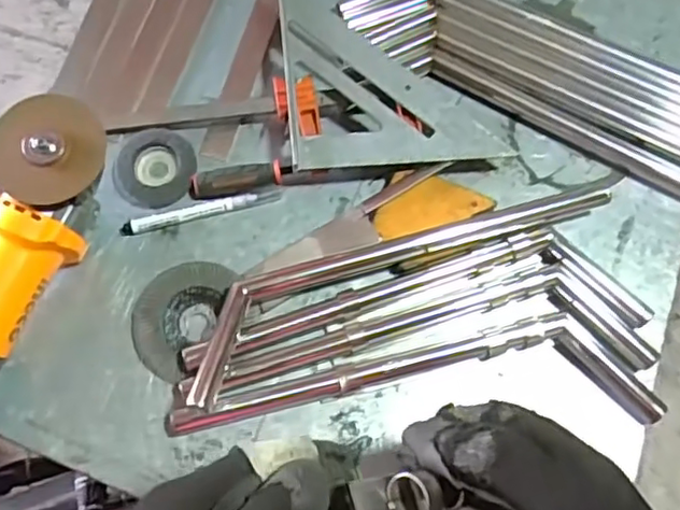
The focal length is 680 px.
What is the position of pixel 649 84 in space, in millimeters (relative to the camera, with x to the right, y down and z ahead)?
(271, -150, 618)

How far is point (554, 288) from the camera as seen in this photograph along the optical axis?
1.784 ft

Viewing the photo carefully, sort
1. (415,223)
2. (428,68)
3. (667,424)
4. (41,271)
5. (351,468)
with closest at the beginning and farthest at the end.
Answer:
(351,468) → (41,271) → (415,223) → (428,68) → (667,424)

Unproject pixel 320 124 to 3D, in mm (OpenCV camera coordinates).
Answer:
(-17, -111, 581)

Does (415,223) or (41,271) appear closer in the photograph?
(41,271)

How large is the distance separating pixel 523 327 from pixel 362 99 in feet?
0.729

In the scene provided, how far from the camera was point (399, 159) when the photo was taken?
0.553m

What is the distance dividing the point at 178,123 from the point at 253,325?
0.193 meters

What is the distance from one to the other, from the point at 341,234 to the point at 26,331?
26.0 cm

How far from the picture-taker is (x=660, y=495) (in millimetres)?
1345

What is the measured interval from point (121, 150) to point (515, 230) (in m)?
0.331

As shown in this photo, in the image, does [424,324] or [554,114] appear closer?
[424,324]

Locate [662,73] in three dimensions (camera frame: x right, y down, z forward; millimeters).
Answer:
(283, -160, 621)

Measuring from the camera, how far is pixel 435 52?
0.609m

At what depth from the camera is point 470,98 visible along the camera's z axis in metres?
0.613

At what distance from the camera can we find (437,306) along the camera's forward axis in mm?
534

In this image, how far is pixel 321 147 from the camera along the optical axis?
1.801 feet

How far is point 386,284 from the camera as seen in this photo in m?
0.529

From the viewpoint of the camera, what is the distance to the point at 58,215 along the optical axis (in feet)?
1.586

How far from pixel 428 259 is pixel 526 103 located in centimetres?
18.2

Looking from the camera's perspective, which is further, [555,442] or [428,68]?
[428,68]

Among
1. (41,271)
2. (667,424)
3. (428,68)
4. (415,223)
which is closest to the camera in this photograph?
(41,271)

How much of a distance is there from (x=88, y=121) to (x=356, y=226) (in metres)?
0.218
